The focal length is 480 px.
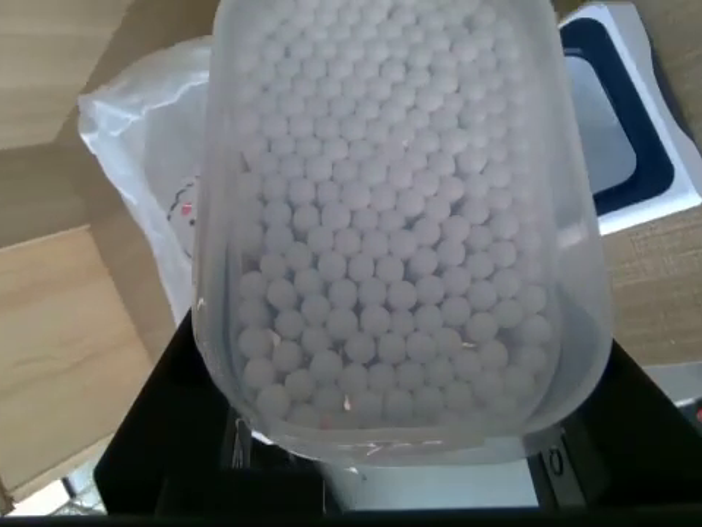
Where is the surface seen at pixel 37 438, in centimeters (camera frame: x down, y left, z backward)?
(25.0, 44.7, -66.1)

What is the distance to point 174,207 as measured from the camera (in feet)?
1.249

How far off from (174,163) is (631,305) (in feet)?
1.116

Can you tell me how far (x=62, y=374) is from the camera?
701 millimetres

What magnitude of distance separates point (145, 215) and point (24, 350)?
0.463 meters

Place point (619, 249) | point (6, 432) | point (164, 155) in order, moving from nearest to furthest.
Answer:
point (619, 249), point (164, 155), point (6, 432)

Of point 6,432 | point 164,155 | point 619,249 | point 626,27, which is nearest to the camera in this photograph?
point 626,27

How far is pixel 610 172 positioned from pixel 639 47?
5.3 centimetres

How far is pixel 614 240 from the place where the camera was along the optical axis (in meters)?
0.301

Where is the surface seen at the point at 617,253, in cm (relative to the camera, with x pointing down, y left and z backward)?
(-0.6, -16.4, -30.2)

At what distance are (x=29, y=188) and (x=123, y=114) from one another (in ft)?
1.664

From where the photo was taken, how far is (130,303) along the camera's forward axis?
78.1 centimetres

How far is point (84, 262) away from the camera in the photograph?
75.7 centimetres

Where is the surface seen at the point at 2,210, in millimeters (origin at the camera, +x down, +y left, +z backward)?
(-79, 517, -683)

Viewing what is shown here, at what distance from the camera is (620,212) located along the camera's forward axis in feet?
0.761

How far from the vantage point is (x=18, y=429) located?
2.123 feet

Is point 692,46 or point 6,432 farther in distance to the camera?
point 6,432

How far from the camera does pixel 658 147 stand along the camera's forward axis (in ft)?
0.697

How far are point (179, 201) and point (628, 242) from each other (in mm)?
322

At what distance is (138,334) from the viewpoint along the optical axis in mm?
795

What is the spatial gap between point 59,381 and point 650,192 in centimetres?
77.2

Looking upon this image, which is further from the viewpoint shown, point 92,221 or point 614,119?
point 92,221

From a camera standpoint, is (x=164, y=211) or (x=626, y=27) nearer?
(x=626, y=27)
